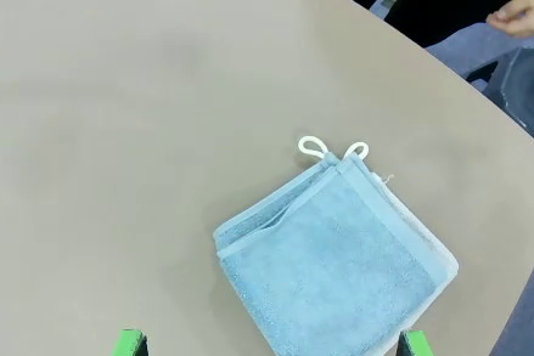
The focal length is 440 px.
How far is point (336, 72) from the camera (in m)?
0.483
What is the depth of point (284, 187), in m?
0.442
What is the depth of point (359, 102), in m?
0.482
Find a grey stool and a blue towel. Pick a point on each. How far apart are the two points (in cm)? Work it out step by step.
Grey stool: at (528, 88), depth ≈ 102.6 cm
Blue towel: at (325, 264), depth ≈ 41.7 cm
Difference in the image plane ≈ 75.0 cm
Depth difference = 102.6 − 41.7 = 60.9 cm
Distance = √(difference in the image plane² + depth difference²) = √(75.0² + 60.9²) = 96.6 cm
